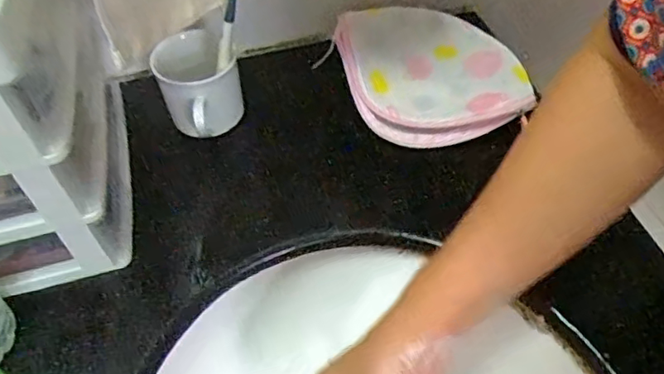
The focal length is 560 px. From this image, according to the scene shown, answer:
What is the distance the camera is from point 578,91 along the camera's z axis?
0.35 meters

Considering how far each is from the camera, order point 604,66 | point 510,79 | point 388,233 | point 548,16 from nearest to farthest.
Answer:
point 604,66, point 388,233, point 510,79, point 548,16

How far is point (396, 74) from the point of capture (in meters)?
0.58

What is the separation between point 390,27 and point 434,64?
0.207 feet

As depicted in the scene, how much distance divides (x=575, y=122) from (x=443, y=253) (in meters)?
0.12

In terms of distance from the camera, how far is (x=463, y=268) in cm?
36.9

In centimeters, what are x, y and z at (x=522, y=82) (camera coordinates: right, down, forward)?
(19.1, -10.5, 56.3)

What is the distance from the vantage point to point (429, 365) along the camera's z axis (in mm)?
367

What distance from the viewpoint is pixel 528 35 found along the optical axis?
723 mm

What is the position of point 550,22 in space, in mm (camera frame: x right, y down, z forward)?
(280, -210, 719)

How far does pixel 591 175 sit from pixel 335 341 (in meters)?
0.29

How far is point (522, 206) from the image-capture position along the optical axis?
0.37m

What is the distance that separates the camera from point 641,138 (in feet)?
1.13

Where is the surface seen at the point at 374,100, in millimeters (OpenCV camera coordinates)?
(42, -85, 555)

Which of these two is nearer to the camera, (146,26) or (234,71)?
(146,26)

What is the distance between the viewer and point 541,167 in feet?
1.19

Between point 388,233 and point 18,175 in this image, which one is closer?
point 18,175

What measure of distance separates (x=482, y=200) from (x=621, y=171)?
0.09 meters

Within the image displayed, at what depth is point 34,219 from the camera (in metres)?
0.40

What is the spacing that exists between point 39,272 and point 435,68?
0.42m

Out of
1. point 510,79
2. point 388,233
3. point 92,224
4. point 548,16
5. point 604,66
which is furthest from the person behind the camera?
point 548,16

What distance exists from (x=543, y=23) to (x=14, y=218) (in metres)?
0.63

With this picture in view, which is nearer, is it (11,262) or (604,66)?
(604,66)
